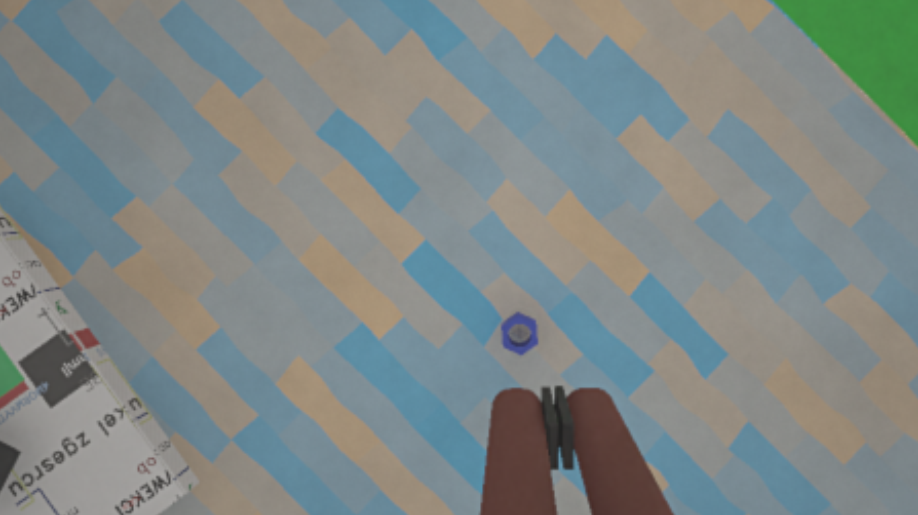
finger-to-nut gap (mm): 154
planar end effector move to the book (mm; count right and up as positive): (-253, -68)
tool tip to the spot at pixel [563, 345] (mm): 163
claw alignment to the spot at pixel [325, 140] (mm; count right and up as positive): (-116, 91)
